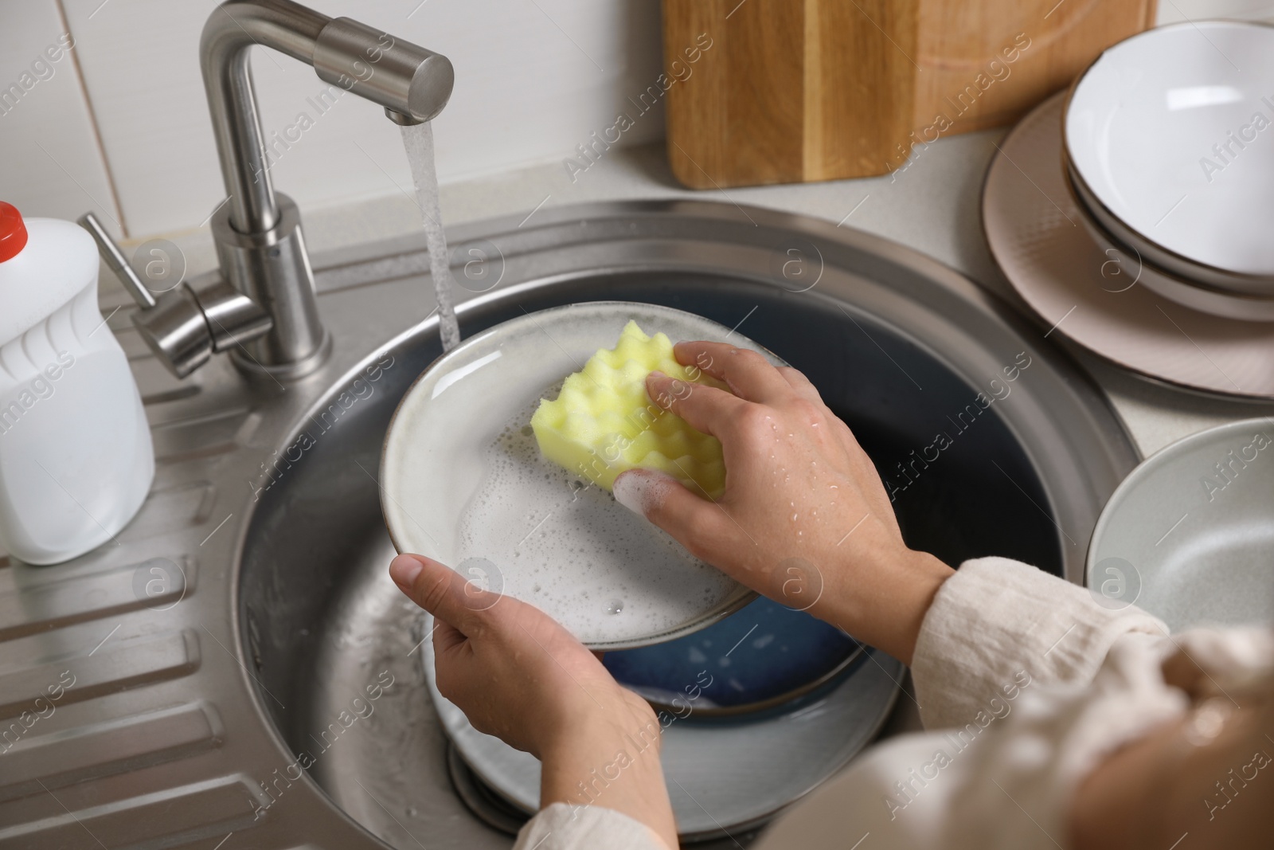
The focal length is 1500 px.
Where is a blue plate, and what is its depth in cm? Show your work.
Position in the image: (738, 663)
Edge pixels: (618, 681), (860, 645)
Apparent span = sqrt((860 - 618)^2 + (681 - 645)^2) = 245 px
True span ≈ 14.0 cm
Depth = focal length * true span / apparent span = 1500 * 14.0 / 245 = 85.7 cm
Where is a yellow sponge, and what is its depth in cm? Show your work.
Position in the image: (628, 418)
Edge pixels: (541, 401), (723, 461)
Apparent span = sqrt((723 - 541)^2 + (461 - 401)^2) = 192 px
True span ≈ 9.6 cm
Depth = focal length * true span / apparent span = 1500 * 9.6 / 192 = 75.0 cm
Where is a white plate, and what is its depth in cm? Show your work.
Position in the image: (715, 751)
Edge pixels: (467, 762), (879, 728)
Apparent span = sqrt((879 - 467)^2 + (762 - 728)^2) = 413 px
True span ≈ 22.9 cm
Depth = focal length * true span / apparent span = 1500 * 22.9 / 413 = 83.2 cm
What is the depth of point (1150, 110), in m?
0.89
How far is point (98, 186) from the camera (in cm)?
87.2
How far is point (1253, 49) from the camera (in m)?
0.90
